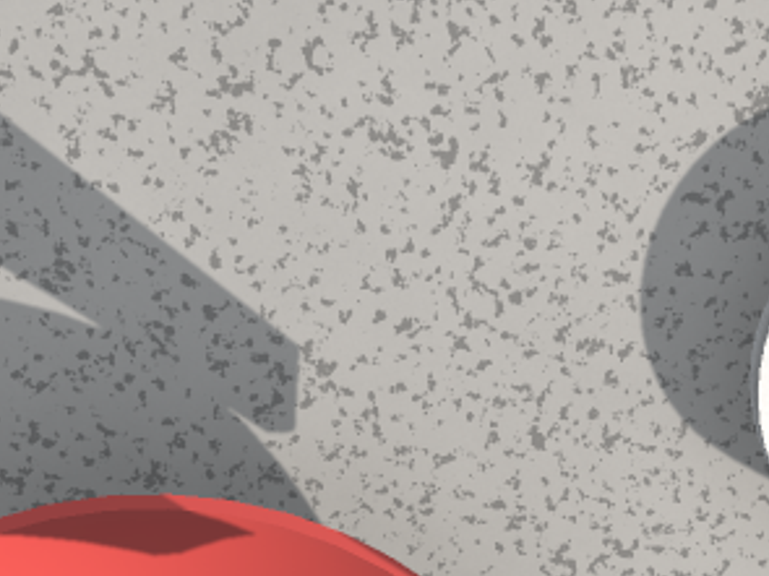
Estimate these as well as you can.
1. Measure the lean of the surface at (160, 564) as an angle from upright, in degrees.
51 deg
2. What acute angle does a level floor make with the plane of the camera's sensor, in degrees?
8 deg
